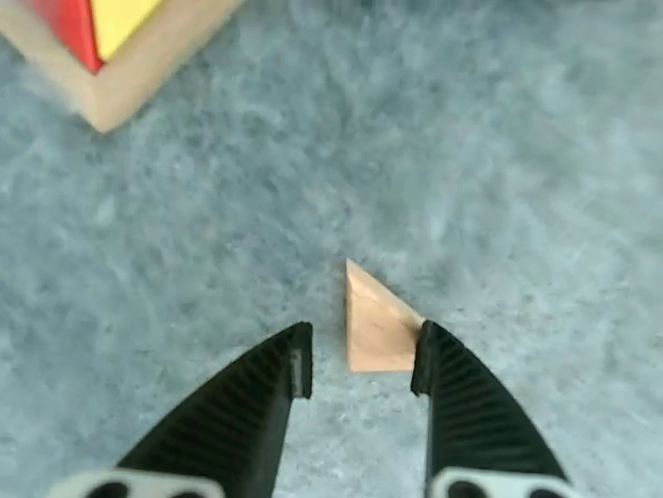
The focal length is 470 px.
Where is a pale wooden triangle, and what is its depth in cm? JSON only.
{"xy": [375, 327], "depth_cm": 13.6}
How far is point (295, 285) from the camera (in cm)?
13.9
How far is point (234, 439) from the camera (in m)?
0.083
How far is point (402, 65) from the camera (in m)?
0.110
